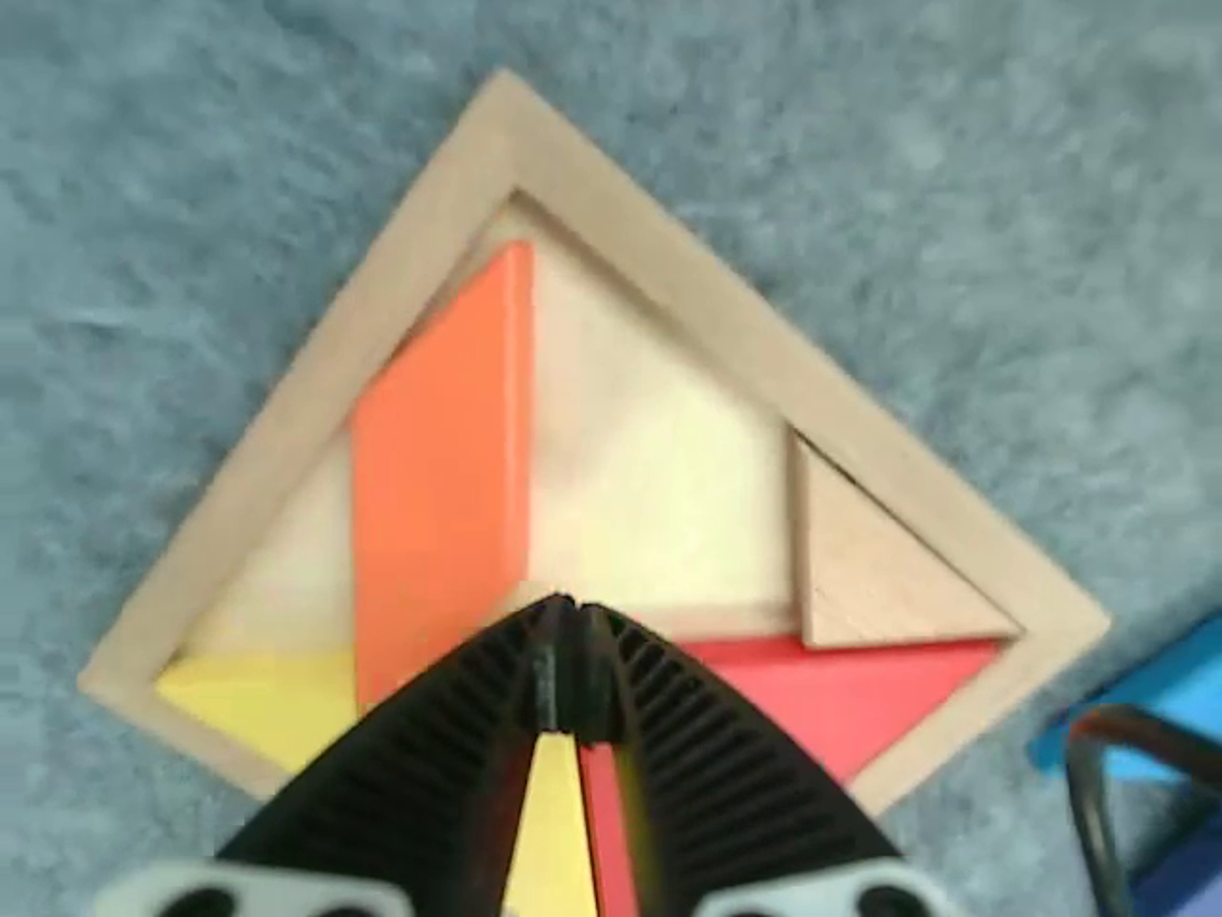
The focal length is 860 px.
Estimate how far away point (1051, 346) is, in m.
0.127
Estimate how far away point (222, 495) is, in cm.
13.0
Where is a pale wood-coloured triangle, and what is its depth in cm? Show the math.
Pixel: (871, 572)
Endpoints: (807, 647), (908, 530)
Apparent size = sqrt((908 - 807)^2 + (647 - 530)^2) = 155 px
Physical size ≈ 2.4 cm
Depth = focal length * physical size / apparent size = 860 * 2.4 / 155 = 13.3 cm
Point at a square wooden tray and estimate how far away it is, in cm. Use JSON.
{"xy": [764, 365], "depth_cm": 12.2}
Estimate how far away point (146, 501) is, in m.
0.139
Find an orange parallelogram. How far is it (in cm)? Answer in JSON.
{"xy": [445, 478], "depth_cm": 12.9}
